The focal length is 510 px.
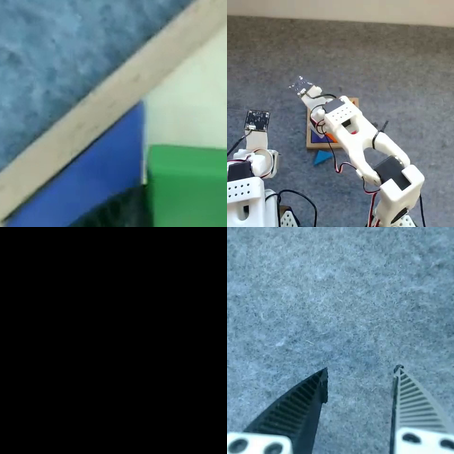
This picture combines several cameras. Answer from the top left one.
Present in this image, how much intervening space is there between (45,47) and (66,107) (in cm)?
1.6

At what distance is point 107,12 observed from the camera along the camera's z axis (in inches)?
5.15

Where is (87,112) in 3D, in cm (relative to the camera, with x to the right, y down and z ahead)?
(-0.6, 0.0, 12.7)

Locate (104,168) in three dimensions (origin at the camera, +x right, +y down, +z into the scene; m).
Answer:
(-0.002, 0.014, 0.129)

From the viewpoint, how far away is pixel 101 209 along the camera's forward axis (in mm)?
113

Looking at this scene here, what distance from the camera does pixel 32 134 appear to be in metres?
0.138

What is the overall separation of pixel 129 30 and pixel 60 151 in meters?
0.035

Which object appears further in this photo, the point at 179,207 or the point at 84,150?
the point at 84,150

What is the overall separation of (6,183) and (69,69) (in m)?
0.032

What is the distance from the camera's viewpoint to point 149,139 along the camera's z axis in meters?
0.134

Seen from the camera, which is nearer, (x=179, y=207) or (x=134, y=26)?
(x=179, y=207)

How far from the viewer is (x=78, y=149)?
0.422 feet

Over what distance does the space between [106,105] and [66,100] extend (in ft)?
0.048

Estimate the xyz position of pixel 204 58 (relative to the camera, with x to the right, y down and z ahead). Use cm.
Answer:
(2.3, -1.4, 12.9)

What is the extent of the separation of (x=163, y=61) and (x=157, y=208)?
0.036m

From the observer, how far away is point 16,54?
0.135m

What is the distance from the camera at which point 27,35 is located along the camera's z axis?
134mm

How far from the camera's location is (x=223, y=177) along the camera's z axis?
101 mm

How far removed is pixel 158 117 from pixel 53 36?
1.33 inches

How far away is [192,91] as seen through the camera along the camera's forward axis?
0.429 feet
